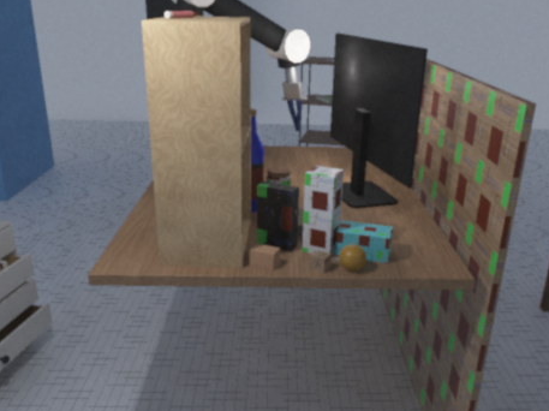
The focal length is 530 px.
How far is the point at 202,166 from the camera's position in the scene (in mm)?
1182

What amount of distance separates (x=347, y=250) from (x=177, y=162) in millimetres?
437

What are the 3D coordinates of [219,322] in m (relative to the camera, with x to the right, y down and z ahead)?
(-0.235, 0.497, 2.271)

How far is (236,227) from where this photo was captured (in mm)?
1232

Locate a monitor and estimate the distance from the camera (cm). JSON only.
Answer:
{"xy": [376, 112], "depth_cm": 159.4}

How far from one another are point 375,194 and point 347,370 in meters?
0.701

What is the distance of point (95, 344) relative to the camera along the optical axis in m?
2.122

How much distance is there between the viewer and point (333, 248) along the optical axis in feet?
4.394

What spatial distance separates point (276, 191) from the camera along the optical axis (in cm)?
131.2

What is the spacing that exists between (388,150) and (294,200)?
15.29 inches

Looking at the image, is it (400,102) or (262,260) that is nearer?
(262,260)

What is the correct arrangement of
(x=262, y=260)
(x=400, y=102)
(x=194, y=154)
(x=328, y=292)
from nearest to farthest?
(x=194, y=154), (x=262, y=260), (x=400, y=102), (x=328, y=292)

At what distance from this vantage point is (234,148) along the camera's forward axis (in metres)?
1.164

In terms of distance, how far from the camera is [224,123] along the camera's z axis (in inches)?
45.08

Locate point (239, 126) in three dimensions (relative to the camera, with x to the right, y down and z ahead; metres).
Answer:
(-0.074, -0.168, 1.147)

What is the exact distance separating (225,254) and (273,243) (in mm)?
157

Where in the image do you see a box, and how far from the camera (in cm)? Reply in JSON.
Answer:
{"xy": [365, 239], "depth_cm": 129.7}

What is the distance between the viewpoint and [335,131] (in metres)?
1.915

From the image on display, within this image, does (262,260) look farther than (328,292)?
No
